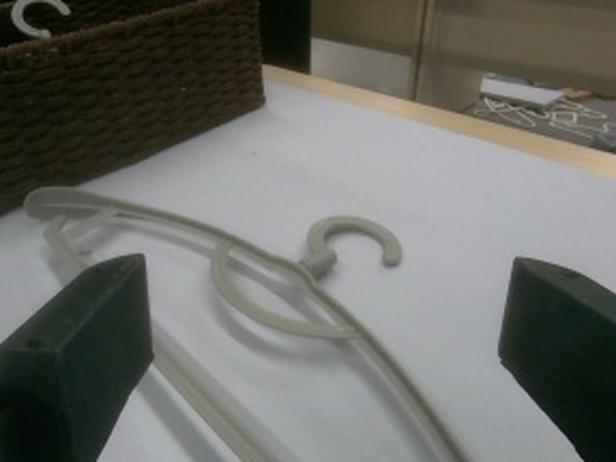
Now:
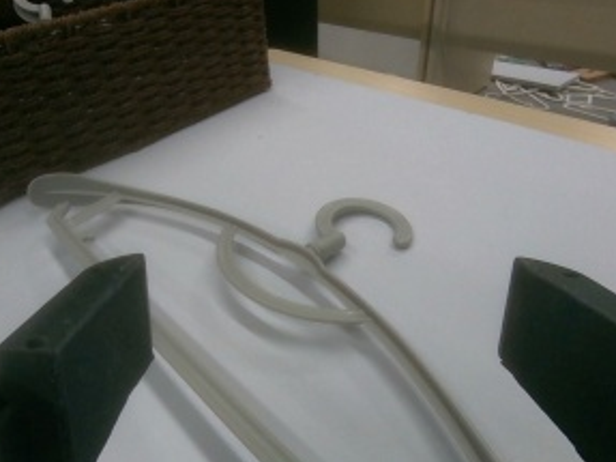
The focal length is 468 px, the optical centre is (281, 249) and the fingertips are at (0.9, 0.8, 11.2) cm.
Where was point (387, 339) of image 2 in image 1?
[376, 355]
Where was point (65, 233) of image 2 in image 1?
[61, 245]
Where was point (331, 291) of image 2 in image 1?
[322, 307]
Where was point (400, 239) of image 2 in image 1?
[389, 257]
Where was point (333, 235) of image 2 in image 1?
[325, 252]
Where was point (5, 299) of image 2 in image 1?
[1, 310]
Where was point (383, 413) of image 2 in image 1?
[371, 427]
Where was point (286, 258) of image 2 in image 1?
[279, 275]
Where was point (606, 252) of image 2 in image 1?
[588, 271]
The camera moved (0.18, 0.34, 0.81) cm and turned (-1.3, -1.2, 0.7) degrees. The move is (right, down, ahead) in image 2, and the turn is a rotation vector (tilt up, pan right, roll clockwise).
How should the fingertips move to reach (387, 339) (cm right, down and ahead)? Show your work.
Same point in image 1: (376, 355)
Lens distortion: small
Corrected for the turn = (376, 355) rotated by (1.3, 1.2, -0.7) degrees = (387, 343)
Disparity in y = 343 - 339 = 4 px, too small to triangulate
Depth by eye ~ 23.1 cm
Right of the camera = (x - centre x) * depth / focal length = (387 - 281) * 23.1 / 468 = 5.2 cm
Down from the camera = (y - centre y) * depth / focal length = (339 - 249) * 23.1 / 468 = 4.4 cm
Offset = (right, down, depth) - fingertips = (5.2, 4.4, 23.1) - (0.9, 0.8, 11.2) = (4.3, 3.6, 11.9) cm
Would closing now pinch that exact spot? no
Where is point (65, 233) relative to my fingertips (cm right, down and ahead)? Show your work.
Same point in image 1: (61, 245)
Lens distortion: small
Corrected for the turn = (61, 245) rotated by (1.3, 1.2, -0.7) degrees = (73, 237)
Disparity in x = 73 - 65 = 8 px, too small to triangulate
Depth by eye ~ 31.5 cm
Right of the camera = (x - centre x) * depth / focal length = (65 - 281) * 31.5 / 468 = -14.5 cm
Down from the camera = (y - centre y) * depth / focal length = (233 - 249) * 31.5 / 468 = -1.1 cm
Offset = (right, down, depth) - fingertips = (-14.5, -1.1, 31.5) - (0.9, 0.8, 11.2) = (-15.4, -1.9, 20.3) cm
Would closing now pinch that exact spot? no
